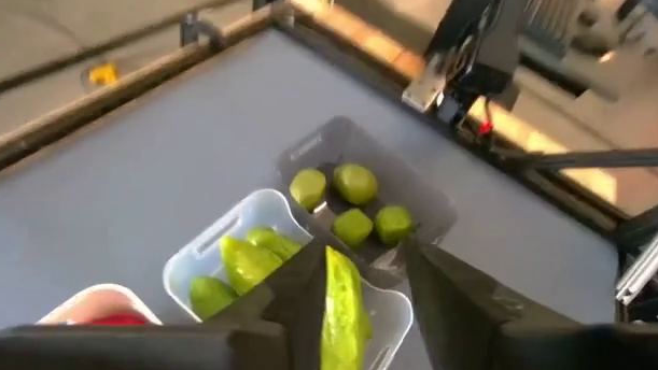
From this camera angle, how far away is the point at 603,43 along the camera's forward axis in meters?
0.864

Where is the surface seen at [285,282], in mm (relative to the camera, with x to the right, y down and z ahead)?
(-9, 21, 74)

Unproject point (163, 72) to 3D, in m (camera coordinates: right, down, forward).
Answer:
(-0.239, -0.162, 0.508)

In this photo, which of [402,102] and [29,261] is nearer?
[29,261]

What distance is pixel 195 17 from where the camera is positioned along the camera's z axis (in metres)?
0.564

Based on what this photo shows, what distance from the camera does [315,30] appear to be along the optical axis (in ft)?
2.229

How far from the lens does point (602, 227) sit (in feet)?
1.881

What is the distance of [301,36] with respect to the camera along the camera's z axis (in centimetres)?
65.1

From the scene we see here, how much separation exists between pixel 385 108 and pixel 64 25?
6.391ft

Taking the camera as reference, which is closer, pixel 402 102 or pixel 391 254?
pixel 391 254

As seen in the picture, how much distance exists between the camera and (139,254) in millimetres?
366

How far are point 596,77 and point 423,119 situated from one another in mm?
506

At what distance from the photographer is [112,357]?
36 millimetres

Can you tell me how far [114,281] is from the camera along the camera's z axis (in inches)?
13.58

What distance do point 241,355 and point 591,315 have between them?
604 millimetres

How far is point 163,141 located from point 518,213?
539 millimetres

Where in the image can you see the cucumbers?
(344, 311)

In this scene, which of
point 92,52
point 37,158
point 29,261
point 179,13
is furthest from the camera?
point 179,13
